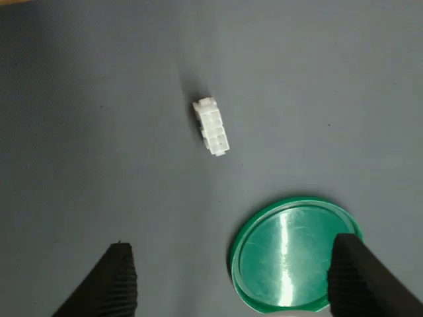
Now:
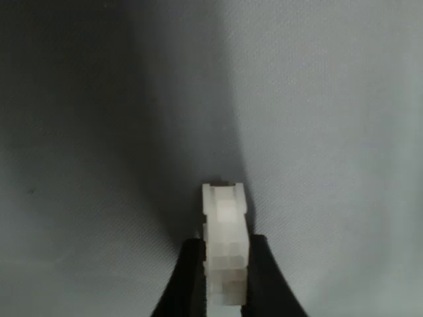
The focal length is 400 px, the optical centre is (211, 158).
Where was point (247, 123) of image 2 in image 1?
[217, 64]
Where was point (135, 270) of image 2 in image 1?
[158, 158]
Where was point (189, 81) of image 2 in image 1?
[189, 42]
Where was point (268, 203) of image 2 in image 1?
[230, 109]
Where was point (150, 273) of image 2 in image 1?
[166, 160]
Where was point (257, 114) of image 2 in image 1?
[222, 59]
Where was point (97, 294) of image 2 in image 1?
[135, 177]
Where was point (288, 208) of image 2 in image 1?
[240, 112]
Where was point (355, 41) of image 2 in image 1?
[263, 22]
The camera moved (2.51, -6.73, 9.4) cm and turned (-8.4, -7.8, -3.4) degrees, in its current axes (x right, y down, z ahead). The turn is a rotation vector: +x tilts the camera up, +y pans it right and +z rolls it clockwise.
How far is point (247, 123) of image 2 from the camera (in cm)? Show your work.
Match in image 1: (217, 64)
Lens distortion: small
Corrected for the turn = (217, 64) rotated by (8.4, 7.8, 3.4) degrees = (281, 0)
Disparity in y = 0 − 123 = -123 px
Pixels from centre = 0 − 158 = -158 px
Depth = (focal length × move down − pixels from centre × move ahead) / disparity = (400 × (-6.73) − (-158) × 9.4) / (-123) = (-2692 − (-1485.2)) / (-123) = -1206.8 / (-123) = 9.8 cm
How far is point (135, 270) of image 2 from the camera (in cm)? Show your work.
Match in image 1: (158, 158)
Lens distortion: small
Corrected for the turn = (158, 158) rotated by (8.4, 7.8, 3.4) degrees = (214, 98)
Disparity in y = 98 − 270 = -172 px
Pixels from centre = 98 − 158 = -60 px
Depth = (focal length × move down − pixels from centre × move ahead) / disparity = (400 × (-6.73) − (-60) × 9.4) / (-172) = (-2692 − (-564)) / (-172) = -2128 / (-172) = 12.4 cm
